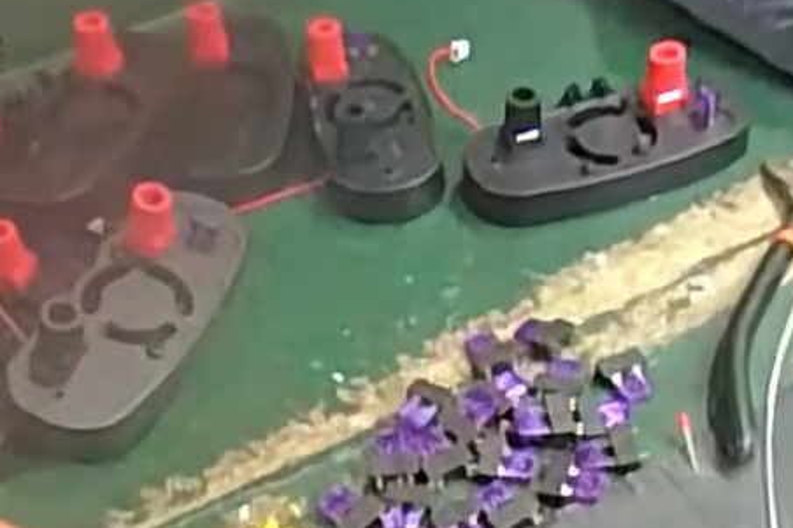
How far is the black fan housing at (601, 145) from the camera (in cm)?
45.7
